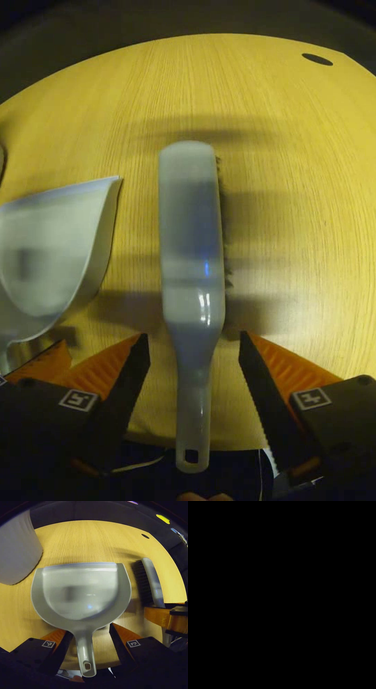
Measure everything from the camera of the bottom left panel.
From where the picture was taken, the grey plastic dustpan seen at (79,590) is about 149 millimeters away.
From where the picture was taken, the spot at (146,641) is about 67 millimeters away.
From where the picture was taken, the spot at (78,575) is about 148 millimeters away.
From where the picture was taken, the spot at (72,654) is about 133 millimeters away.
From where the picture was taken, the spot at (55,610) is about 137 millimeters away.
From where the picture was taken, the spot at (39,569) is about 129 millimeters away.
